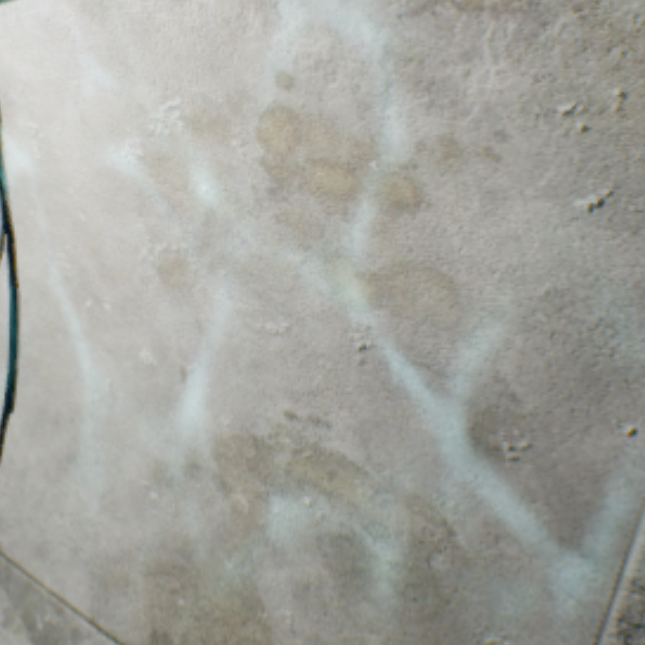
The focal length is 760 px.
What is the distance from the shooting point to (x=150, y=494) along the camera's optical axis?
2493 mm

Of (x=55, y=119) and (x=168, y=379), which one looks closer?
(x=55, y=119)

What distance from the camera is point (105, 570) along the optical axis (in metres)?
2.59

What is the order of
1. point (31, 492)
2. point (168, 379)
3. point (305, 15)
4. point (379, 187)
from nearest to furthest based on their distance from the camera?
point (305, 15) < point (379, 187) < point (168, 379) < point (31, 492)

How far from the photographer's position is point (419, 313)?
1814 mm

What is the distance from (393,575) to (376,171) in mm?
1113

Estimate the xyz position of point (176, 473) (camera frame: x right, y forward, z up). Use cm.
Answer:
(-48, 243, -46)

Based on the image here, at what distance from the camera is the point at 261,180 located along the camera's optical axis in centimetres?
180

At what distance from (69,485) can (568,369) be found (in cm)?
172

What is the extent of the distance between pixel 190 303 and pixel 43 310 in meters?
0.67

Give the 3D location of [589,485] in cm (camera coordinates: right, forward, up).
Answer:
(55, 184, -33)

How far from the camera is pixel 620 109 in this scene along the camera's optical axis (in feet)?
4.21

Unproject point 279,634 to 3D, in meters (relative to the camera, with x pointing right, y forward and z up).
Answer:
(-0.15, 2.36, -0.87)

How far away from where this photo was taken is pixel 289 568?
2.31m

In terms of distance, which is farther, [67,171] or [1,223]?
[1,223]

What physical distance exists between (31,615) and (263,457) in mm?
1138

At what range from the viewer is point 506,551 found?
6.58 feet

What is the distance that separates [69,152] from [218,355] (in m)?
0.74

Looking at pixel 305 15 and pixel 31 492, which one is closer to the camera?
pixel 305 15

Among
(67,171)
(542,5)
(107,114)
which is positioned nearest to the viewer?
(542,5)

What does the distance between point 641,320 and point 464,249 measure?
0.34 metres

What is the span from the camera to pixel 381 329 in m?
1.89

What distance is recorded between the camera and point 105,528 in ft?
8.49
